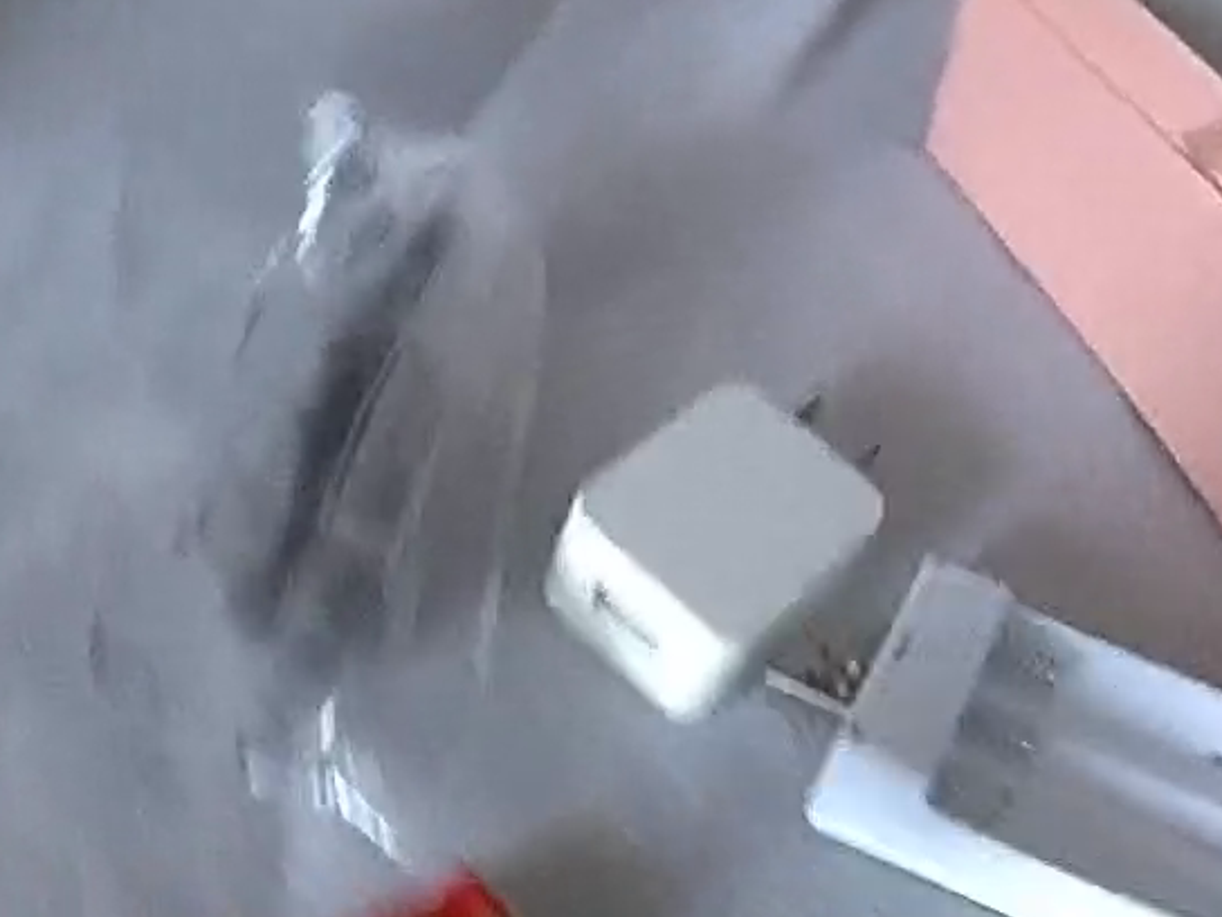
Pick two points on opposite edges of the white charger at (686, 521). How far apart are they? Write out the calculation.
Physical span: about 3.6 cm
Opposite edges: (621, 456), (791, 626)
Span in the image = sqrt((791 - 621)^2 + (626 - 456)^2) = 240 px
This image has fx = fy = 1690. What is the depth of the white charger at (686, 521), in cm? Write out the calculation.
Depth = focal length * physical span / span in the image = 1690 * 3.6 / 240 = 25.4 cm
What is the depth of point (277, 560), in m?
0.253
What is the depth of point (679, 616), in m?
0.234
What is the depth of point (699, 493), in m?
0.246
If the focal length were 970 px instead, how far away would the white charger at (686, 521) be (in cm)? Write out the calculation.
Depth = focal length * physical span / span in the image = 970 * 3.6 / 240 = 14.6 cm
